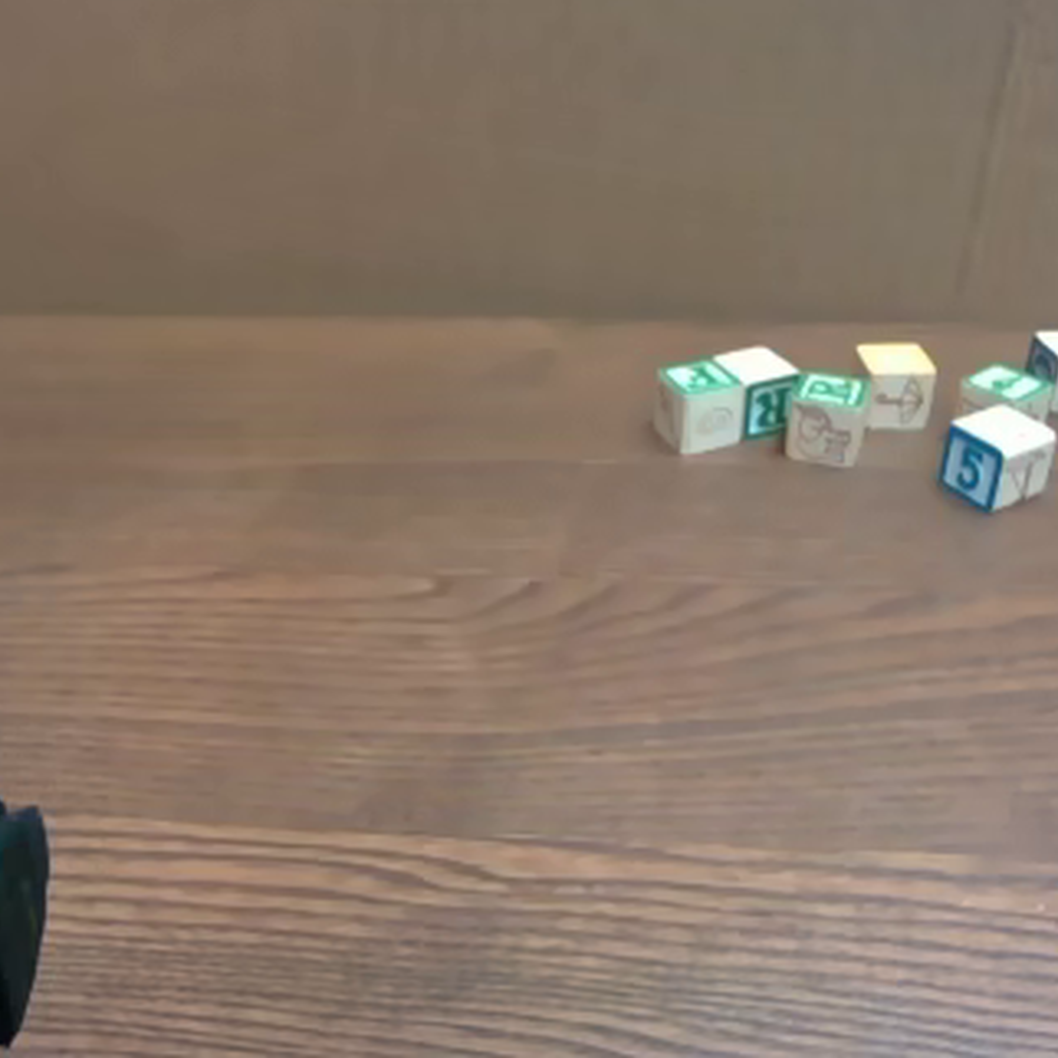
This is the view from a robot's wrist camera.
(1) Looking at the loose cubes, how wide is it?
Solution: roughly 4.2 centimeters
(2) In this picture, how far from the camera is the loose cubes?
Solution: roughly 42.7 centimeters
